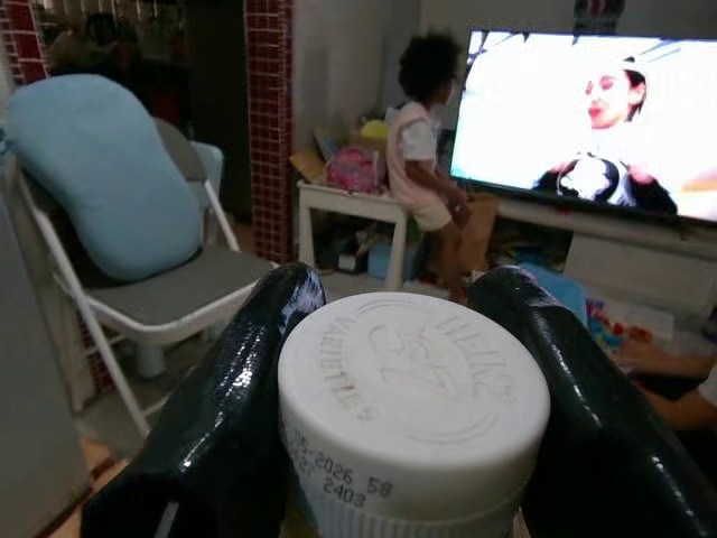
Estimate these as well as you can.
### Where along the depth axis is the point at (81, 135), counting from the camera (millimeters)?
940

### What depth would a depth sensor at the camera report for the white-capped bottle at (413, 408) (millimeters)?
58

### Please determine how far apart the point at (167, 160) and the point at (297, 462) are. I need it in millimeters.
1130

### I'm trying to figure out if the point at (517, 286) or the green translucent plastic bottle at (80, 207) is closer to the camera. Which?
not in the image

